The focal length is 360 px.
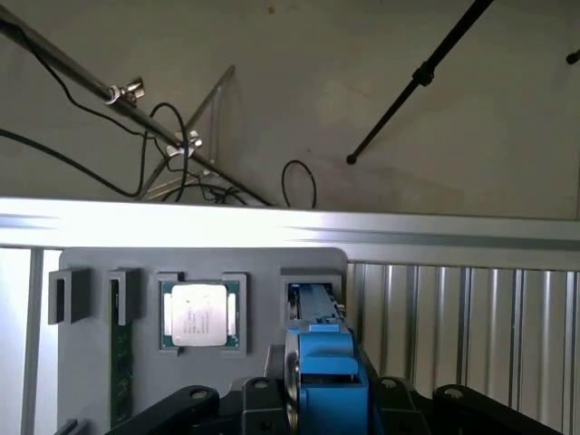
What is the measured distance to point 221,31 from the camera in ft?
3.650

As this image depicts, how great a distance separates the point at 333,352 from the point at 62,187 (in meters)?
1.219

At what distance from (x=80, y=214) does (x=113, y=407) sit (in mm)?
138

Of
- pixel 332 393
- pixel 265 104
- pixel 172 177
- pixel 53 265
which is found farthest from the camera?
pixel 265 104

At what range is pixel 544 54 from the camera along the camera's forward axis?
1.131 metres

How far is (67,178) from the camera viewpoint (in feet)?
3.563

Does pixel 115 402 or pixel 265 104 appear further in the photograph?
pixel 265 104

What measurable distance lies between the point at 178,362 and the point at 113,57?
115.0cm

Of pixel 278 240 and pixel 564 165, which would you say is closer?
pixel 278 240

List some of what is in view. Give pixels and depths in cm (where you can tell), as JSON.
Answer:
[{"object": "bright aluminium rail", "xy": [362, 227], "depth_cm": 26.4}, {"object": "grey plastic holder", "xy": [91, 381], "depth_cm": 25.2}, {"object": "square processor chip", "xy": [199, 315], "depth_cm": 24.1}, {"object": "narrow green memory stick", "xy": [120, 362], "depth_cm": 24.5}, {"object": "floor", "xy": [381, 109]}, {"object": "disk", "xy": [325, 368], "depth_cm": 10.0}]

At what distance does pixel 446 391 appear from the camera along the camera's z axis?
0.095 meters

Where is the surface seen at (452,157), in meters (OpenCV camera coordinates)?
(0.512, -0.202, 1.112)

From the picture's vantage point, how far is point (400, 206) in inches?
43.51

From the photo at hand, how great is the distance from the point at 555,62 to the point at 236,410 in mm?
1461

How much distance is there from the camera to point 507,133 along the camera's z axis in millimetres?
1117

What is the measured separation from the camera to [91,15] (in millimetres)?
1112

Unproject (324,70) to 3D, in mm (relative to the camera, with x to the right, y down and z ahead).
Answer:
(112, -476, 1115)

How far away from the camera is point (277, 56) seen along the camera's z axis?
1.112 m
